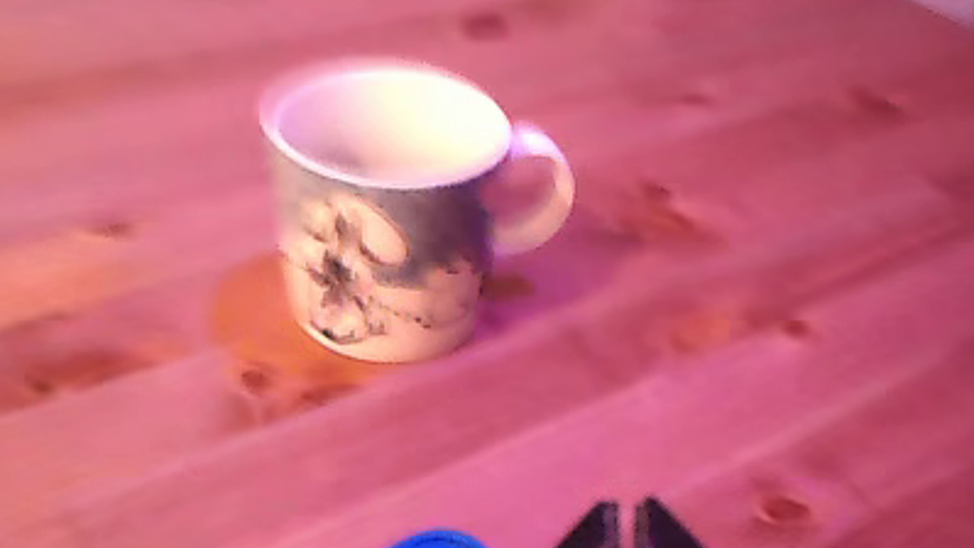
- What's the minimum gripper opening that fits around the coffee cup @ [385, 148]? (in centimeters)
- 11.2 cm
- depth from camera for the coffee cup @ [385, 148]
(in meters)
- 0.429 m
